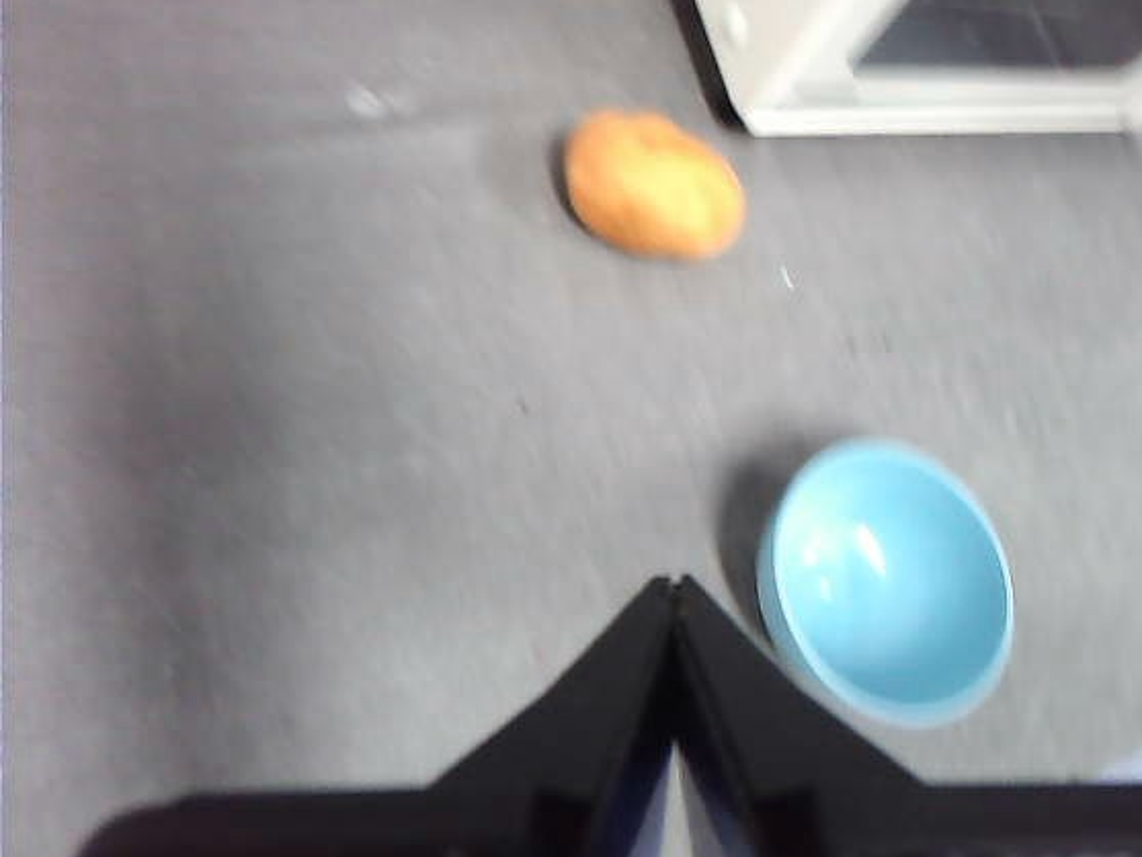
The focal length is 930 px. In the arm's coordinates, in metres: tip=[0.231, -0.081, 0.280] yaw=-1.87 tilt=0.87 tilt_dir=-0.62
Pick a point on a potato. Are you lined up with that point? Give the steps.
Potato: at (650, 185)
Where the gripper would land if lowered straight down: (424, 795)
Offset right in the picture ≈ 0.069 m
Offset up in the picture ≈ 0.266 m
Picture right, in the arm's axes = (cos(yaw), sin(yaw)) = (cos(-1.87), sin(-1.87)) = (-0.295, -0.956)
Picture up, in the arm's axes = (-sin(yaw), cos(yaw)) = (0.956, -0.295)
Move = offset right × picture right + offset up × picture up = 0.069 × (-0.295, -0.956) + 0.266 × (0.956, -0.295) = (0.234, -0.144) m
New position = tip + move = (0.231, -0.081) + (0.234, -0.144) = (0.465, -0.225) m
Length of the move = √(0.234² + (-0.144)²) = 0.275 m
Lined up (within 0.02 m)? 0.275 ≥ 0.02, so no
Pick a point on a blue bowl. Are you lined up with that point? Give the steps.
Blue bowl: at (886, 579)
Where the gripper would land if lowered straight down: (424, 795)
Offset right in the picture ≈ 0.207 m
Offset up in the picture ≈ 0.100 m
Picture right, in the arm's axes = (cos(yaw), sin(yaw)) = (cos(-1.87), sin(-1.87)) = (-0.295, -0.956)
Picture up, in the arm's axes = (-sin(yaw), cos(yaw)) = (0.956, -0.295)
Move = offset right × picture right + offset up × picture up = 0.207 × (-0.295, -0.956) + 0.100 × (0.956, -0.295) = (0.035, -0.227) m
New position = tip + move = (0.231, -0.081) + (0.035, -0.227) = (0.266, -0.308) m
Length of the move = √(0.035² + (-0.227)²) = 0.230 m
Lined up (within 0.02 m)? 0.230 ≥ 0.02, so no
